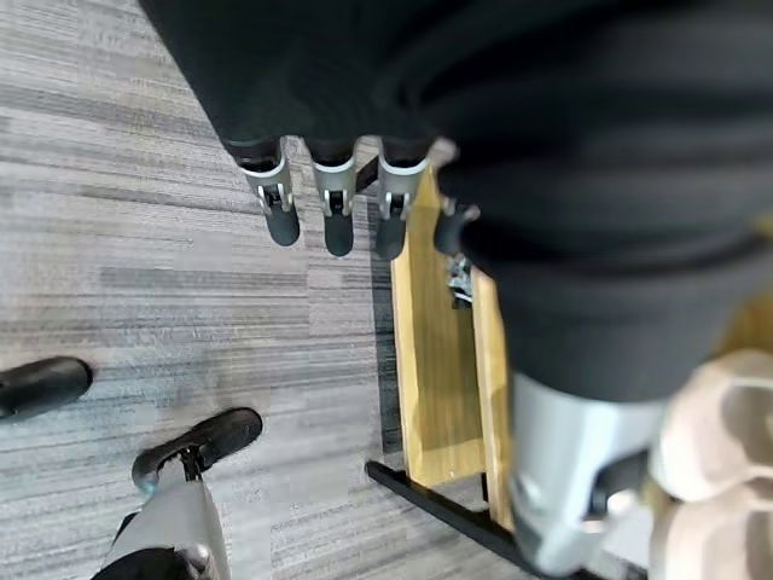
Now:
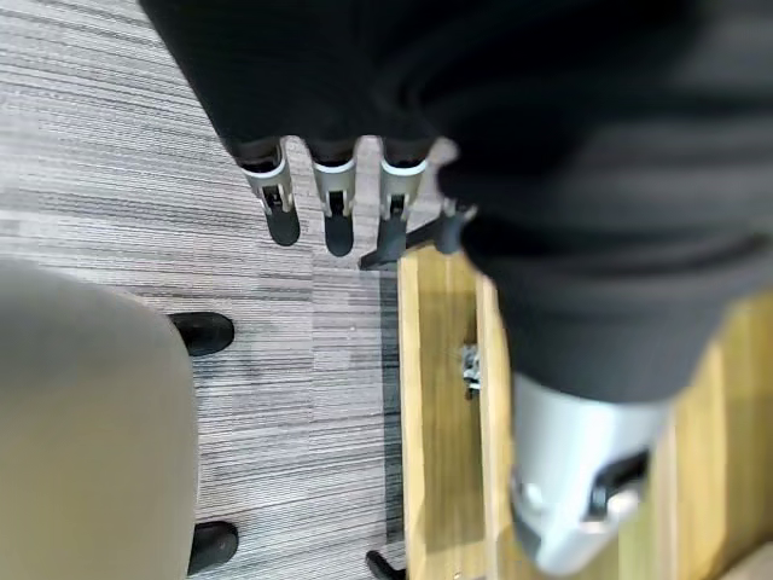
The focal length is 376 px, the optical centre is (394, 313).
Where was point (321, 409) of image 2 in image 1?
[317, 324]
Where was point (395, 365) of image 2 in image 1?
[386, 287]
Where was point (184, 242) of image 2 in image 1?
[176, 153]
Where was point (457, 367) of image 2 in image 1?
[444, 281]
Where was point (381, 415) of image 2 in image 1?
[373, 333]
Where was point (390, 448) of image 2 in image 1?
[384, 365]
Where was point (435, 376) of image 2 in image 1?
[424, 286]
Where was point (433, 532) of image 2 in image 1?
[427, 431]
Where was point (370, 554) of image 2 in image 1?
[369, 463]
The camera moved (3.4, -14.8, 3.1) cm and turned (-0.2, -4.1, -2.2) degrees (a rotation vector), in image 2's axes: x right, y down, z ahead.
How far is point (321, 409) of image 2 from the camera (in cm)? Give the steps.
In image 1: (317, 324)
Lens distortion: small
With the camera's turn undone = (317, 324) rotated by (0.2, 4.1, 2.2) degrees = (344, 320)
Parallax in y = 320 - 409 = -89 px
Pixels from centre = 320 - 313 = 7 px
Depth = (focal length * move down - pixels from centre * move ahead) / parallax = (376 * (-14.8) - 7 * 3.1) / (-89) = (-5564.8 - 21.7) / (-89) = -5586.5 / (-89) = 62.8 cm
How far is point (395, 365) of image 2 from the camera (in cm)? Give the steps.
In image 1: (386, 287)
Lens distortion: small
With the camera's turn undone = (386, 287) rotated by (0.2, 4.1, 2.2) degrees = (414, 286)
Parallax in y = 286 - 365 = -79 px
Pixels from centre = 286 - 313 = -27 px
Depth = (focal length * move down - pixels from centre * move ahead) / parallax = (376 * (-14.8) - (-27) * 3.1) / (-79) = (-5564.8 - (-83.7)) / (-79) = -5481.1 / (-79) = 69.4 cm
